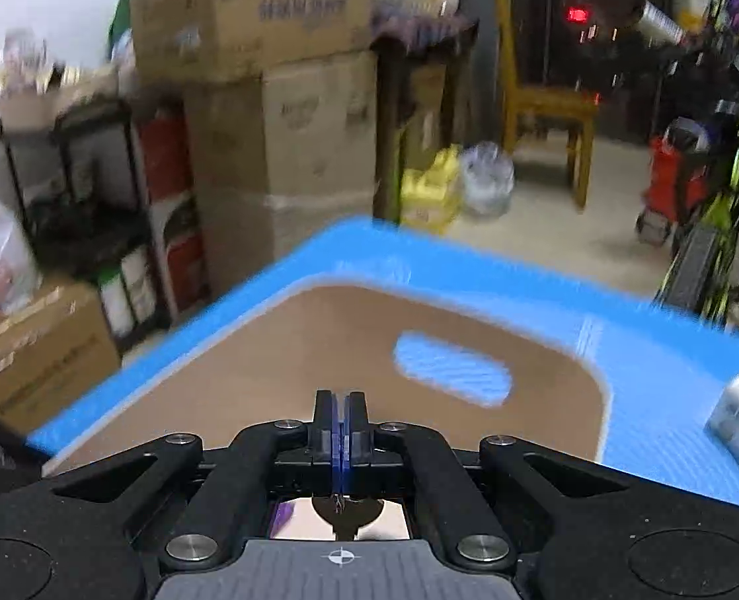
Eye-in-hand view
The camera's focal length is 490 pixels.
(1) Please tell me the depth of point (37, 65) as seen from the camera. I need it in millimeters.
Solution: The camera is 782 millimeters from point (37, 65).
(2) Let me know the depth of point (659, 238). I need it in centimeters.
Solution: It's 90 centimeters away.
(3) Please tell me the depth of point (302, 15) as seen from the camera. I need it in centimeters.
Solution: Approximately 84 centimeters.
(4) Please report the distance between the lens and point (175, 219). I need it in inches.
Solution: Roughly 43 inches from the viewpoint.
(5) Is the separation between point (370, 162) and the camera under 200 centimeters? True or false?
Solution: true
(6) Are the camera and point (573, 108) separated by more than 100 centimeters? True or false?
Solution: true
